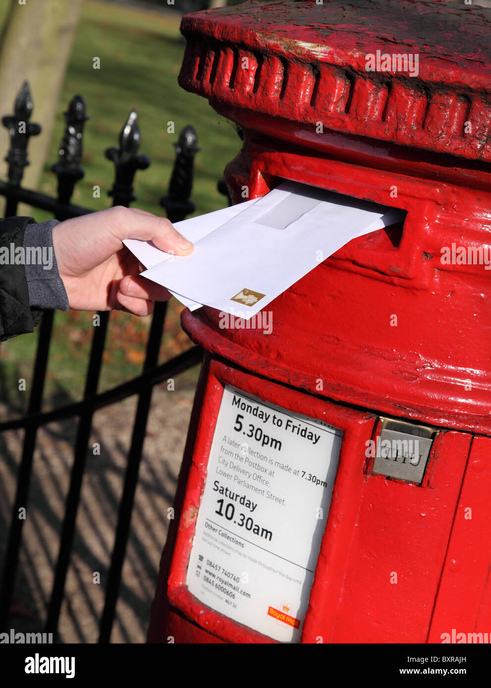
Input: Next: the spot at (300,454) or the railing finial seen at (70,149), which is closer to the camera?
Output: spot at (300,454)
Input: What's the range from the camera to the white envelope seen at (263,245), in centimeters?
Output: 87.2
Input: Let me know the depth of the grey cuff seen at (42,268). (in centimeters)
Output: 100.9
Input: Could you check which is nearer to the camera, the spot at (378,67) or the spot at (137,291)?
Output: spot at (378,67)
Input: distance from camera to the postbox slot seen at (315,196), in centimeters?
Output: 91.0
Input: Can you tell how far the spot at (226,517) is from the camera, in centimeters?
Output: 93.0
